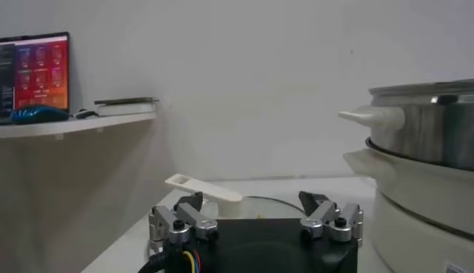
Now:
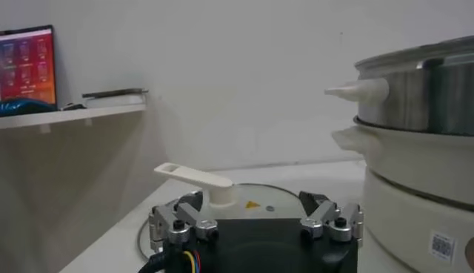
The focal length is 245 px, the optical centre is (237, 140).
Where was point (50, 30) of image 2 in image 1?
[66, 37]
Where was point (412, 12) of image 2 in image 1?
[422, 32]
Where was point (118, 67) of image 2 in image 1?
[130, 75]
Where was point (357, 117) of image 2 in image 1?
[369, 140]
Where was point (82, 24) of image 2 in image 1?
[97, 33]
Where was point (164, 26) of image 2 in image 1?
[177, 37]
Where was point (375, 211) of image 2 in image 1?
[385, 235]
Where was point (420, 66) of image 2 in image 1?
[434, 100]
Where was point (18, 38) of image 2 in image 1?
[35, 44]
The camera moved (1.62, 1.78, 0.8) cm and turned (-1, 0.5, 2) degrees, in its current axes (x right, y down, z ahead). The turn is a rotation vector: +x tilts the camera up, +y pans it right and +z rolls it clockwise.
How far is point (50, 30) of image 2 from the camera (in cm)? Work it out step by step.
Match in image 1: (66, 37)
Lens distortion: small
With the camera's turn undone = (66, 37) rotated by (1, -0.5, -2) degrees = (58, 37)
Disparity in x = 58 - 50 = 8 px, too small to triangulate
Depth by eye ≈ 69.1 cm
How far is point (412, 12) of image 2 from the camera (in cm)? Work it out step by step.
Match in image 1: (422, 32)
Lens distortion: small
With the camera's turn undone = (422, 32) rotated by (1, -0.5, -2) degrees = (416, 21)
Disparity in y = 21 - 12 = 9 px, too small to triangulate
Depth by eye ≈ 58.3 cm
